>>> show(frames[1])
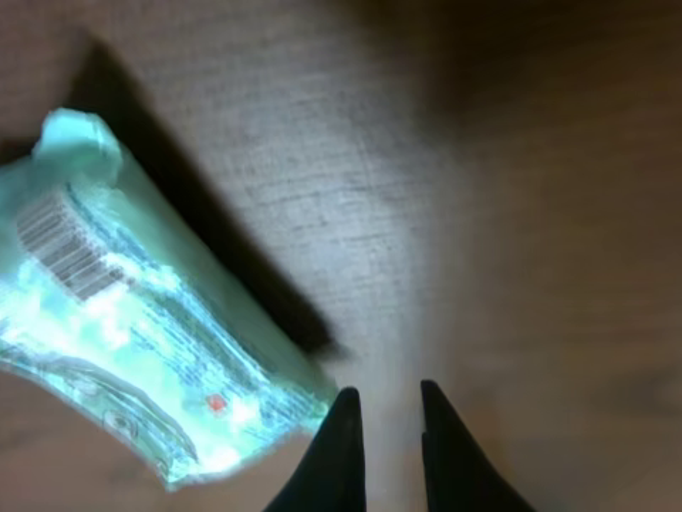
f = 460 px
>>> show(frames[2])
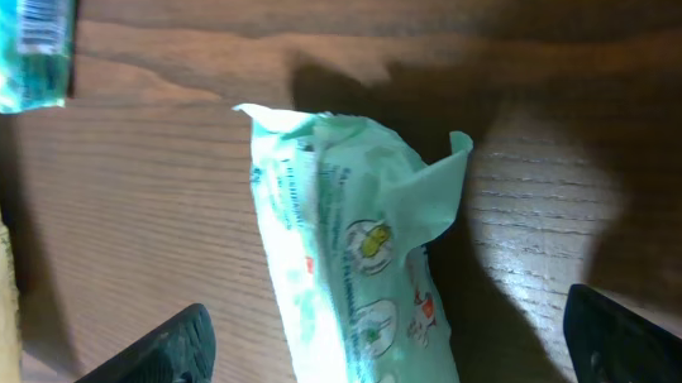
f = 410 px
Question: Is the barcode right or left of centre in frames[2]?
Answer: Left.

